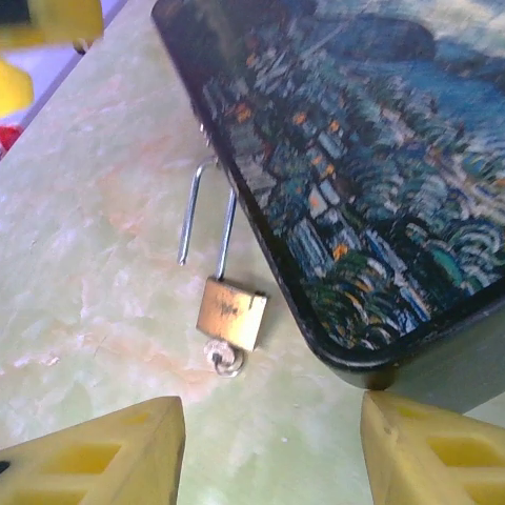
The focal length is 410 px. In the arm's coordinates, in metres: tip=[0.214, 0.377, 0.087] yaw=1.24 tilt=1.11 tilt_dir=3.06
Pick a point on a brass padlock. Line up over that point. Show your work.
Brass padlock: at (230, 312)
Spot straight below the gripper: (367, 458)
Error right in the image ≈ -0.046 m
Error up in the image ≈ 0.060 m
Image right, in the arm's axes = (cos(yaw), sin(yaw)) = (cos(1.24), sin(1.24)) = (0.325, 0.946)
Image up, in the arm's axes = (-sin(yaw), cos(yaw)) = (-0.946, 0.325)
Move = error right × image right + error up × image up = -0.046 × (0.325, 0.946) + 0.060 × (-0.946, 0.325) = (-0.072, -0.024) m
Target = tip + move = (0.214, 0.377) + (-0.072, -0.024) = (0.142, 0.353) m
Distance to move = √((-0.072)² + (-0.024)²) = 0.076 m
Lined up before moving (within 0.02 m)? 0.076 ≥ 0.02, so no
